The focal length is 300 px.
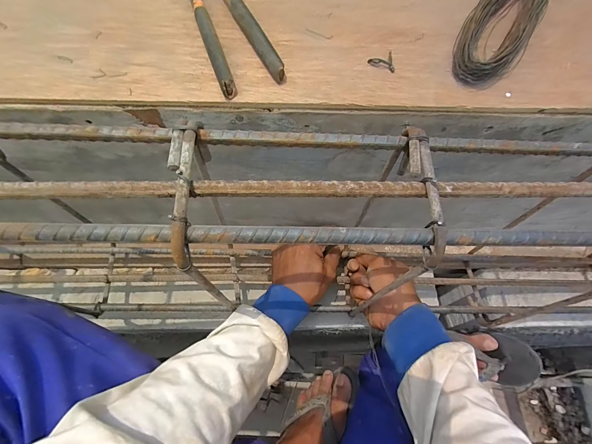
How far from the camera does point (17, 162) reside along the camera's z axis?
321 mm

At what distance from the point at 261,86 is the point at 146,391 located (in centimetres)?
29.3

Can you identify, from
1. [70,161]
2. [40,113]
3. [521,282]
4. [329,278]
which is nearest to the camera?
[40,113]

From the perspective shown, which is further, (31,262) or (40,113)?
(31,262)

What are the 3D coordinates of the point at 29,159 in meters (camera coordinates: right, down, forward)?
(-0.285, -0.067, 0.325)

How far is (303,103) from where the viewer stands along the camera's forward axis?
27.2cm

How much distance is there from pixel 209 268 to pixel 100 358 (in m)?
0.21

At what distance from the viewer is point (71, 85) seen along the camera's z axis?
0.27m

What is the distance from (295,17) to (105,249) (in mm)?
410

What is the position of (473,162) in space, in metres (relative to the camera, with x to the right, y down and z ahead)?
(0.206, -0.069, 0.354)

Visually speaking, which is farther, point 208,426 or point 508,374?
point 508,374

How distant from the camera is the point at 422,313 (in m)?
0.34

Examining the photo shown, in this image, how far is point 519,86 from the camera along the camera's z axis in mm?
291

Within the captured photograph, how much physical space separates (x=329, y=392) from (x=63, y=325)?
1.238 ft

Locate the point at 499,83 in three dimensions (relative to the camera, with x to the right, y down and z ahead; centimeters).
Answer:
(19.5, -13.3, 29.3)

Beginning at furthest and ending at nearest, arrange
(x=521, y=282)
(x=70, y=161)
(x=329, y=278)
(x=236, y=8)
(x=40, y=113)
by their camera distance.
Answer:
(x=521, y=282), (x=329, y=278), (x=70, y=161), (x=236, y=8), (x=40, y=113)

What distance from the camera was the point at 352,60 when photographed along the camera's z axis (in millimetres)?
298

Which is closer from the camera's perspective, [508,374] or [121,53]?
[121,53]

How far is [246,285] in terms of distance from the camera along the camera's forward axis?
502mm

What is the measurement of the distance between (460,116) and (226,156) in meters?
0.24

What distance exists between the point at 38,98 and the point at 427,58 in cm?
35.8

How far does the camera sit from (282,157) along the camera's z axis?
34.2 cm

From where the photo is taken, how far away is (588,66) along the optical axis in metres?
0.30
